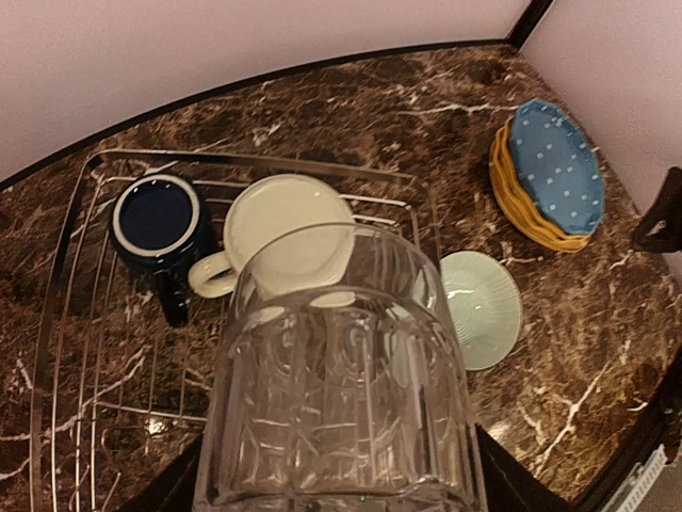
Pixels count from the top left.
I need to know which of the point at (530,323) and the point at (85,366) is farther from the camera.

The point at (530,323)

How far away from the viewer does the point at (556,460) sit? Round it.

34 cm

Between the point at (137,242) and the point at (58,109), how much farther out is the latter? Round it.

10 cm

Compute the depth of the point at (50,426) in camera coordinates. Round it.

27 cm

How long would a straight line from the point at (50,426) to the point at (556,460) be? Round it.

58 cm

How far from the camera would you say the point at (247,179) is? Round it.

41 cm

